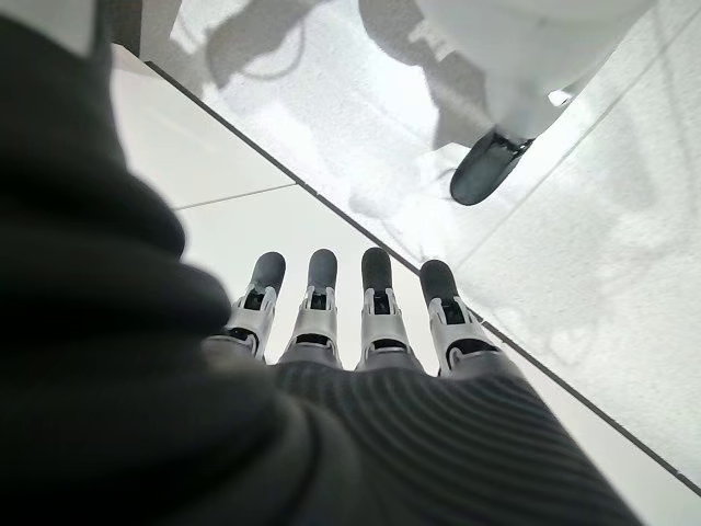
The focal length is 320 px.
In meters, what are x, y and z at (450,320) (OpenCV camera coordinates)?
(0.040, 0.017, 0.102)

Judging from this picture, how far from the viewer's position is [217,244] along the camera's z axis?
0.320 meters

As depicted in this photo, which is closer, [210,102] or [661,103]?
[661,103]

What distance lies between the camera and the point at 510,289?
0.556m

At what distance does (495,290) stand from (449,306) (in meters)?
0.519

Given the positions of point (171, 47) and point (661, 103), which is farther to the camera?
point (171, 47)

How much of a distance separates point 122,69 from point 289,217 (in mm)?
370

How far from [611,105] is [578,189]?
0.119 metres

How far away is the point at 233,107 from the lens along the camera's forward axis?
2.009 ft

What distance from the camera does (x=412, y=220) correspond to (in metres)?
0.564

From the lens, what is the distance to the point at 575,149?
486mm

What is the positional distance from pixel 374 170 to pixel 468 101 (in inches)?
6.72

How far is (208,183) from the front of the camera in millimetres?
397

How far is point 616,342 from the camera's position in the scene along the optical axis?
529 mm

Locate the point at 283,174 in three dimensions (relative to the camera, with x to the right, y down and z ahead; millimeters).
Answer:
(-67, -152, 539)

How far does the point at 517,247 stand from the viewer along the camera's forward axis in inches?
21.21

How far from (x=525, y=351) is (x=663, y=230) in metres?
0.269

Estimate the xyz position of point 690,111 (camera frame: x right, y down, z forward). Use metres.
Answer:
(0.499, -0.213, 0.428)

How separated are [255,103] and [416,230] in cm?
37.2

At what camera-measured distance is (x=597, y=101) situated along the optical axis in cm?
46.3
